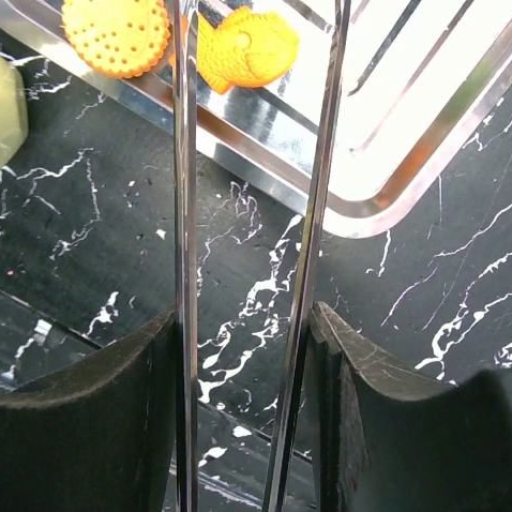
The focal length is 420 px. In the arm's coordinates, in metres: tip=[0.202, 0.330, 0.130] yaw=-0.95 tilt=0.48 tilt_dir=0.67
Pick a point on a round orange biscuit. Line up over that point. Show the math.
Round orange biscuit: pixel (120, 36)
Spot straight below the gripper: (256, 215)
Offset right in the image ≈ -0.064 m
Offset up in the image ≈ 0.093 m
Image right, in the arm's axes = (cos(yaw), sin(yaw)) = (cos(-0.95), sin(-0.95)) = (0.582, -0.813)
Image up, in the arm's axes = (-sin(yaw), cos(yaw)) = (0.813, 0.582)
Move = offset right × image right + offset up × image up = -0.064 × (0.582, -0.813) + 0.093 × (0.813, 0.582) = (0.038, 0.106) m
New position = tip + move = (0.202, 0.330) + (0.038, 0.106) = (0.240, 0.436) m
Length of the move = √(0.038² + 0.106²) = 0.113 m
Already lined up (within 0.02 m)? 0.113 ≥ 0.02, so no
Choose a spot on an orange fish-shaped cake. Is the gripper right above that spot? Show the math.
Orange fish-shaped cake: pixel (251, 48)
Spot straight below the gripper: (256, 215)
Offset right in the image ≈ -0.003 m
Offset up in the image ≈ 0.089 m
Image right, in the arm's axes = (cos(yaw), sin(yaw)) = (cos(-0.95), sin(-0.95)) = (0.582, -0.813)
Image up, in the arm's axes = (-sin(yaw), cos(yaw)) = (0.813, 0.582)
Move = offset right × image right + offset up × image up = -0.003 × (0.582, -0.813) + 0.089 × (0.813, 0.582) = (0.071, 0.054) m
New position = tip + move = (0.202, 0.330) + (0.071, 0.054) = (0.273, 0.384) m
Length of the move = √(0.071² + 0.054²) = 0.089 m
Lined up (within 0.02 m)? 0.089 ≥ 0.02, so no
